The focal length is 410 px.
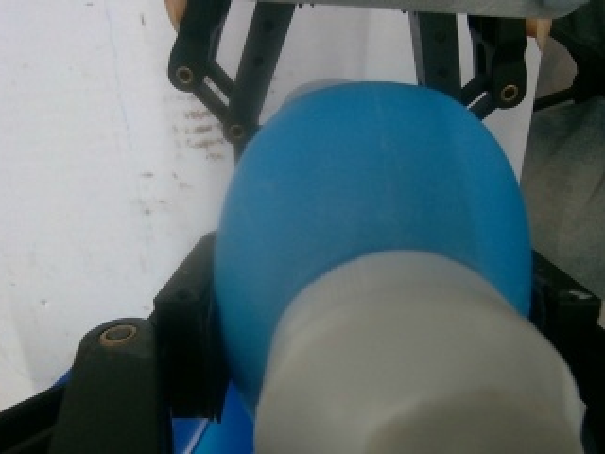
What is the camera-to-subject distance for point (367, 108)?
79mm

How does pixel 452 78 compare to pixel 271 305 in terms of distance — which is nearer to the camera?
pixel 271 305

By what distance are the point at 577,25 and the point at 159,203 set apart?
0.420m

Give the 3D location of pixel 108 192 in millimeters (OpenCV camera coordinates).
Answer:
(-159, -29, 343)

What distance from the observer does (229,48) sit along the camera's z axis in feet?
0.954

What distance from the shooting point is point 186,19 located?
110 mm

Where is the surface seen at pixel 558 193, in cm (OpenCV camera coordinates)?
(25.0, -3.2, 39.0)

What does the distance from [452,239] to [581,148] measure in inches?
16.30

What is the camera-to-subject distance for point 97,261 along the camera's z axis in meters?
0.368

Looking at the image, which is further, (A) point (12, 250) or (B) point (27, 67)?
(A) point (12, 250)

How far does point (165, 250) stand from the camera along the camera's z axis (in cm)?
35.5

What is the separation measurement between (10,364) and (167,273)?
0.215m

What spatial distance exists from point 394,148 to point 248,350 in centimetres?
4.6

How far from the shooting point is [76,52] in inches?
12.05

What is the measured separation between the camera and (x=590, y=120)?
0.407 m

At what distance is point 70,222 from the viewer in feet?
1.173

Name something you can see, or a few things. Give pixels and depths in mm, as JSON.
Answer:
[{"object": "pale grey cap", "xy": [416, 362], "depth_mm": 49}]
